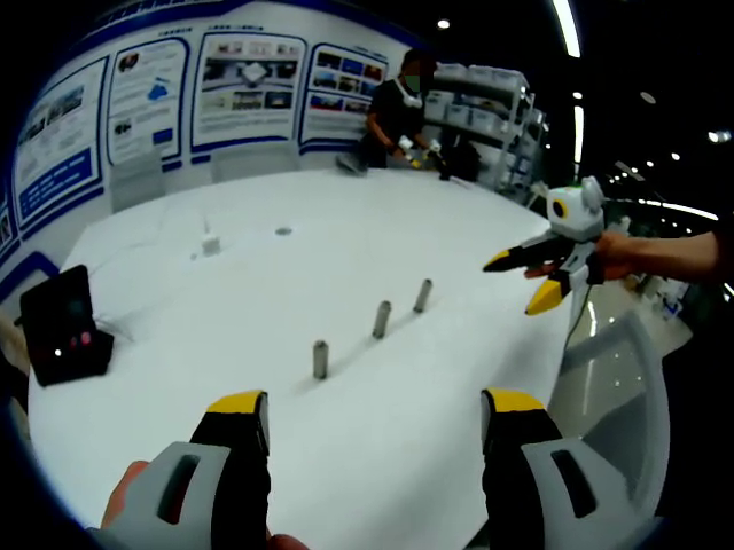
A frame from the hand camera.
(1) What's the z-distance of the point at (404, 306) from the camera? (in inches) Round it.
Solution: It's about 15 in away.
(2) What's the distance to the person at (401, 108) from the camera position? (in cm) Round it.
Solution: 126 cm.
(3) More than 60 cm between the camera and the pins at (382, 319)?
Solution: no
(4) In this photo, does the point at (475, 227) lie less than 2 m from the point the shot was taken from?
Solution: yes
